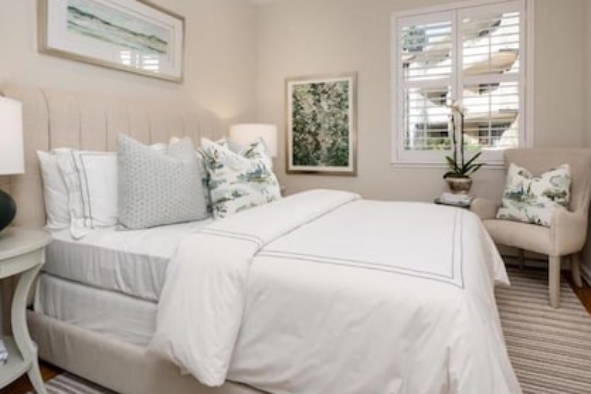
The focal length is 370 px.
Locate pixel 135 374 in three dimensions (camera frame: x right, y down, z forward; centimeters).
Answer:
(-64, 70, 157)

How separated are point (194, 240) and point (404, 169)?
2.63 meters

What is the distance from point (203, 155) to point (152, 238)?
2.29 feet

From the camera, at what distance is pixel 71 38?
7.06 feet

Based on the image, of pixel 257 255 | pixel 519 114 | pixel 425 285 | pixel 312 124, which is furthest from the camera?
pixel 312 124

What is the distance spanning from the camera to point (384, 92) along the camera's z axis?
11.7 ft

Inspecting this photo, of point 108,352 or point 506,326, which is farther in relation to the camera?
point 506,326

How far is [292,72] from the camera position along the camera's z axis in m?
3.93

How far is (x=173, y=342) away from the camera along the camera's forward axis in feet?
4.28

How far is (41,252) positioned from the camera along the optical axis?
63.2 inches

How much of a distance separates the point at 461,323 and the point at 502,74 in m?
2.94

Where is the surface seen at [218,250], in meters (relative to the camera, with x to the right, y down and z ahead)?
(-0.27, 0.18, 1.35)

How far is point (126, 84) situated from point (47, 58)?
1.78ft

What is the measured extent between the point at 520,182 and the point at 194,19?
9.81 feet

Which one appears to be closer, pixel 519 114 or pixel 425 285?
pixel 425 285

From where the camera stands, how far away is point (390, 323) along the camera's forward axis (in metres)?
1.06

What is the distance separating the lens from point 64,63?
2150 mm

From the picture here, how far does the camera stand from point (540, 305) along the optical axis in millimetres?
2563

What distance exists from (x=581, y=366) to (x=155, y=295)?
2.00 m

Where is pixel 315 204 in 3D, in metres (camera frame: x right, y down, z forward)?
(0.11, 0.03, 2.09)

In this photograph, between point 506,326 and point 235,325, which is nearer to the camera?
point 235,325

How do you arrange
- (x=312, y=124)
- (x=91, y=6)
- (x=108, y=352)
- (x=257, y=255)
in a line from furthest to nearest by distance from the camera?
(x=312, y=124), (x=91, y=6), (x=108, y=352), (x=257, y=255)

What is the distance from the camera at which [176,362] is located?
1.31 metres
